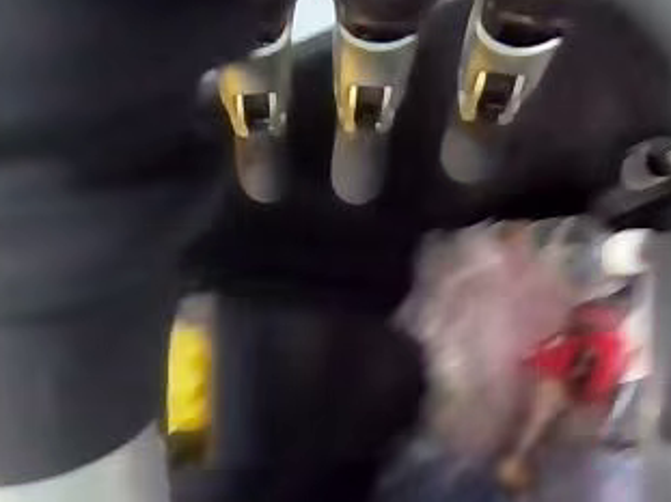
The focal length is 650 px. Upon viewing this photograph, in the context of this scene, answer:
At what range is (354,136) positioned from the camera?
0.601ft

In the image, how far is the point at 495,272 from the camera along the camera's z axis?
53.2 cm

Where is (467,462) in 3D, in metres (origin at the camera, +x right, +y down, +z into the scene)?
(0.105, 0.169, 0.515)

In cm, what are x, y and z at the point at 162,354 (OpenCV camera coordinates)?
(-1.7, 1.0, 6.2)

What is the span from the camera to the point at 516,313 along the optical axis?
0.52 meters

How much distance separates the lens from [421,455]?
0.54 meters

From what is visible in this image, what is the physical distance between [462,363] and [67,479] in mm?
503

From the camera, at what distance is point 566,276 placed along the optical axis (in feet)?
1.64

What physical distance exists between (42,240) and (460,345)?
51.4cm

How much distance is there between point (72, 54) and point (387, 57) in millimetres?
106

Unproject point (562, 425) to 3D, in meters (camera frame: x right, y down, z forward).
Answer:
(0.166, 0.129, 0.487)

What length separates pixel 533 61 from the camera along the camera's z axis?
13.0 centimetres

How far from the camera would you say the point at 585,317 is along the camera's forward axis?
489 mm

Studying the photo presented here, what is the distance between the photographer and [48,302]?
4.9 cm

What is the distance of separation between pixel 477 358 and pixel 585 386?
0.08 meters

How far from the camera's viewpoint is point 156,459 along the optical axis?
0.206ft
